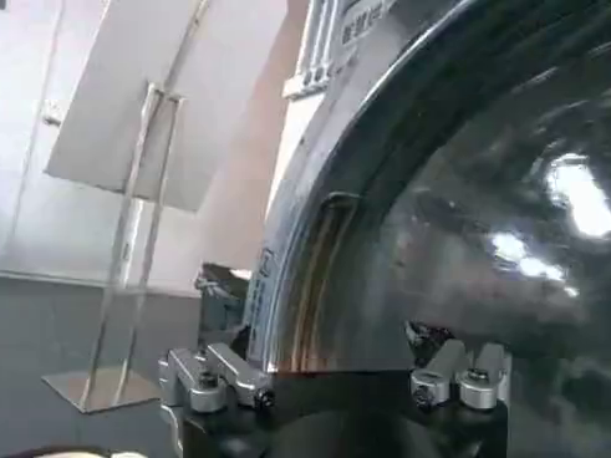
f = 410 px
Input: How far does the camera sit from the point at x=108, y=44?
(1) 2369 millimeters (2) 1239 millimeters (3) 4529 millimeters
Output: 2
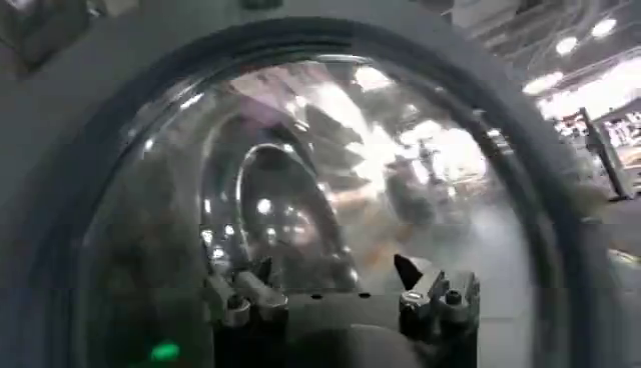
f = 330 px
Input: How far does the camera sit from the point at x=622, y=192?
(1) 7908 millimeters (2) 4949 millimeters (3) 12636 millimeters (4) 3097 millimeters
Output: 4
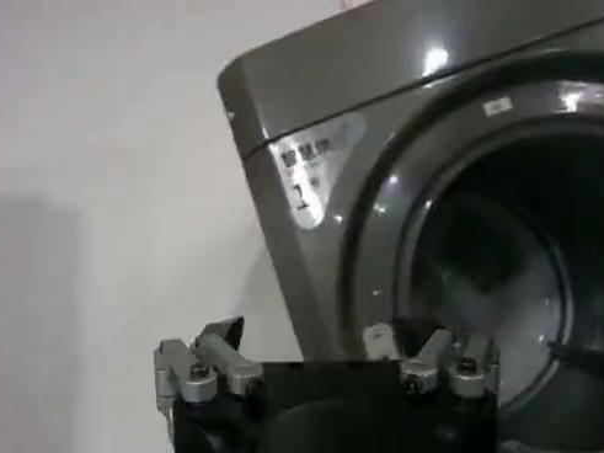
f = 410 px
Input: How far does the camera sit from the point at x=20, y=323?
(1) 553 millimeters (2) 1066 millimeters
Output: 2
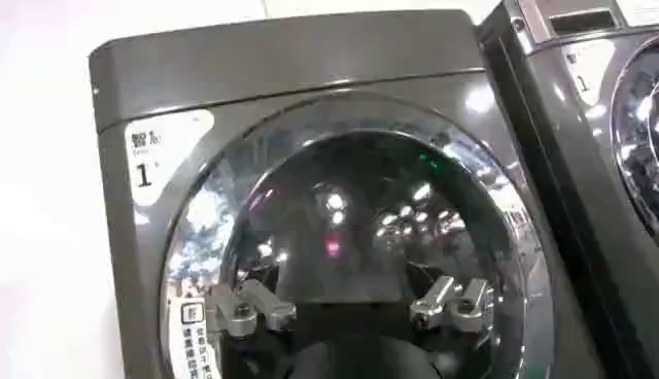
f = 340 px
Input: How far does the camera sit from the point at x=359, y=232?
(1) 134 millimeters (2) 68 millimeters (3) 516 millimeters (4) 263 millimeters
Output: 3
